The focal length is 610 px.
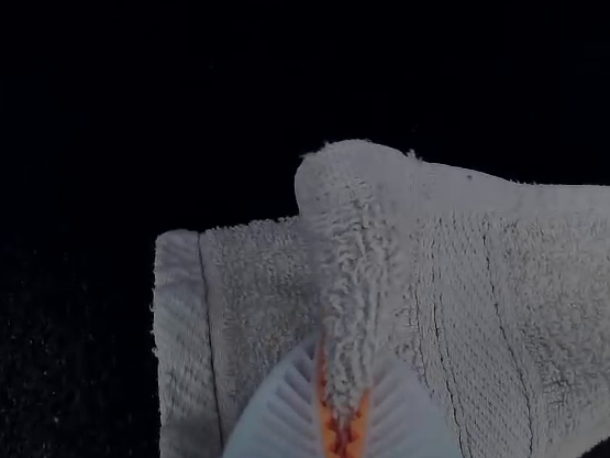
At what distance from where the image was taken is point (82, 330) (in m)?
0.187

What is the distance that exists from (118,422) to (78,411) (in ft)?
0.048

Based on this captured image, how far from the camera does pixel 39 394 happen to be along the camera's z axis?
0.592 ft

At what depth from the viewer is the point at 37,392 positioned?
0.181m

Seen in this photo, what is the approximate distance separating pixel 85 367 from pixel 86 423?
0.019 m

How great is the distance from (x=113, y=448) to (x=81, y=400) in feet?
0.064

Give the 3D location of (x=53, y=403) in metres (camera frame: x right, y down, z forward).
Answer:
(-0.087, 0.058, 0.181)

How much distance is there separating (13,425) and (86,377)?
0.036 metres

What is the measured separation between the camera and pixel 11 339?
0.182m

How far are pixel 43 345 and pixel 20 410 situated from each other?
0.026 meters

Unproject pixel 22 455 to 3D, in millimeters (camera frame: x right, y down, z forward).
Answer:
(-102, 78, 176)

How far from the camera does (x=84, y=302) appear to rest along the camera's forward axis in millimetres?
188

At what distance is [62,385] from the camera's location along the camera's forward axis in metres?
0.183

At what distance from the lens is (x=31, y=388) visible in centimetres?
18.0

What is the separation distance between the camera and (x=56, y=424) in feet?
0.591

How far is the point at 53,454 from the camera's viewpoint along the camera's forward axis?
0.178m

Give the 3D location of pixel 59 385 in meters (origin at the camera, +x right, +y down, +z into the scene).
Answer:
(-0.084, 0.052, 0.182)
